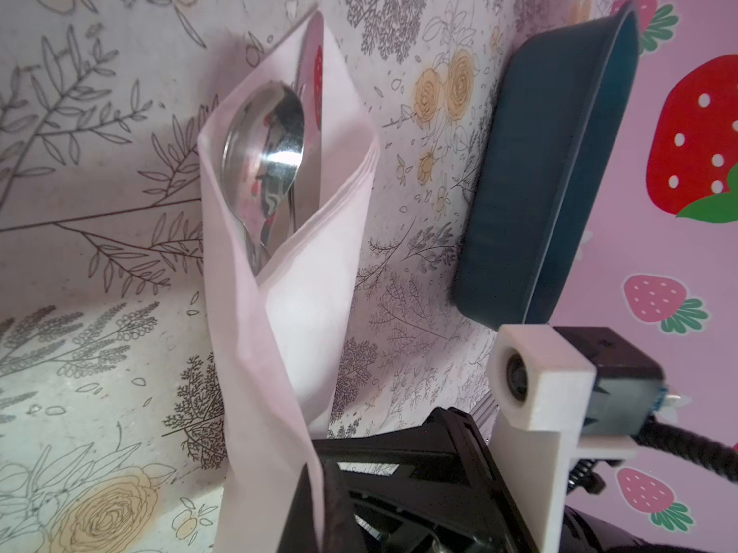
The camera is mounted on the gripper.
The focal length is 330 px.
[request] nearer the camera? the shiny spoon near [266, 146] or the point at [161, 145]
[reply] point at [161, 145]
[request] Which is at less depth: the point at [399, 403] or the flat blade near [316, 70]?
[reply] flat blade near [316, 70]
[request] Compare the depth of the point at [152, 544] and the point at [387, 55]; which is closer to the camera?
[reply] point at [152, 544]
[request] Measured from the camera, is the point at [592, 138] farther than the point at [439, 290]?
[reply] yes
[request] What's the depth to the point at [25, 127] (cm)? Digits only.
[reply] 7.2
